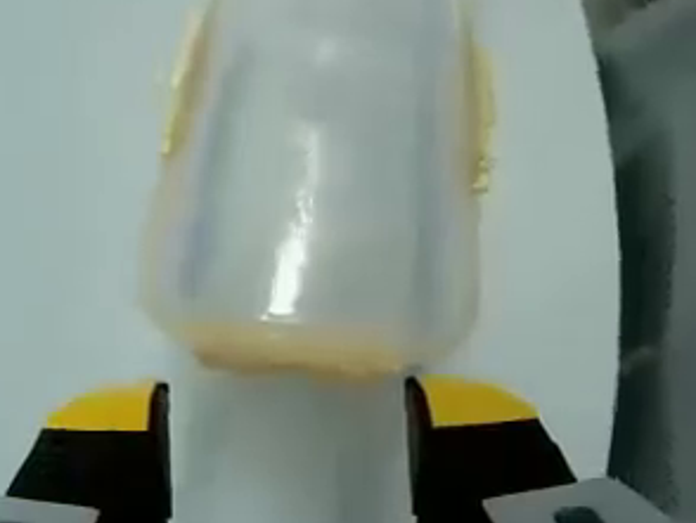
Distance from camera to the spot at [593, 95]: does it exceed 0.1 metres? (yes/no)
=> yes
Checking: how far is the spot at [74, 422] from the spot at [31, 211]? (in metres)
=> approx. 0.171 metres
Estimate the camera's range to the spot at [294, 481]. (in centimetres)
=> approx. 20.6 centimetres
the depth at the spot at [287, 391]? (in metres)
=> approx. 0.215 metres
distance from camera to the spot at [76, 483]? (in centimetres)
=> approx. 7.2 centimetres
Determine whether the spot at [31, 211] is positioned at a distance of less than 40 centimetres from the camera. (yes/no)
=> yes
